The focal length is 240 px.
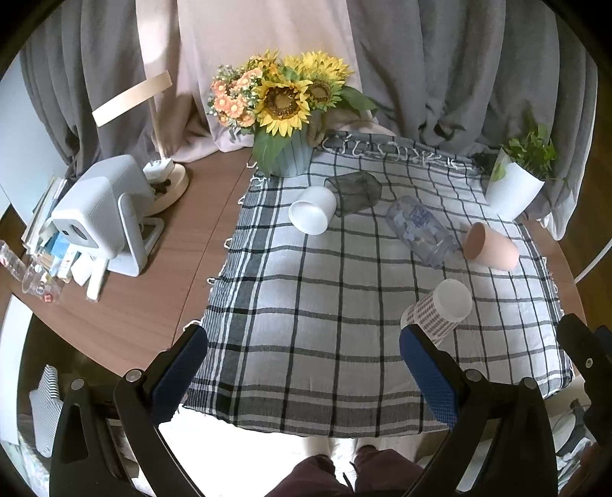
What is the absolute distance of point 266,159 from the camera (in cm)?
37.1

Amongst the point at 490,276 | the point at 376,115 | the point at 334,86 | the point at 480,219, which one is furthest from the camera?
the point at 376,115

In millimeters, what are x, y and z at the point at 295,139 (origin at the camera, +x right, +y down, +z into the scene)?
(-14, -232, 415)

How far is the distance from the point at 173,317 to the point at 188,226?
19.6 centimetres

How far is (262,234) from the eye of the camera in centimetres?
40.6

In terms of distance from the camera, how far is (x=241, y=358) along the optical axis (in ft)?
0.936

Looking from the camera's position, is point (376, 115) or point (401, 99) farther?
point (376, 115)

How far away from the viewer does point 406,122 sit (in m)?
0.487

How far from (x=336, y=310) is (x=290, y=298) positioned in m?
0.068

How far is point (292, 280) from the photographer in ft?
1.155

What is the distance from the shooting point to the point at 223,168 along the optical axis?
21.66 inches

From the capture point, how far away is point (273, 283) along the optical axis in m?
0.350

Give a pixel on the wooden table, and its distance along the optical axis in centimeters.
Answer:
(134, 306), 33.0 centimeters

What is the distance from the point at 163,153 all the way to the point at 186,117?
0.131 metres

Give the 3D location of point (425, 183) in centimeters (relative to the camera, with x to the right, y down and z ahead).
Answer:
(29.7, -18.3, 49.4)

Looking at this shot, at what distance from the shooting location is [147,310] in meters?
0.327

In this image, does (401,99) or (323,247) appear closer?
(323,247)

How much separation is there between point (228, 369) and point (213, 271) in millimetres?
165
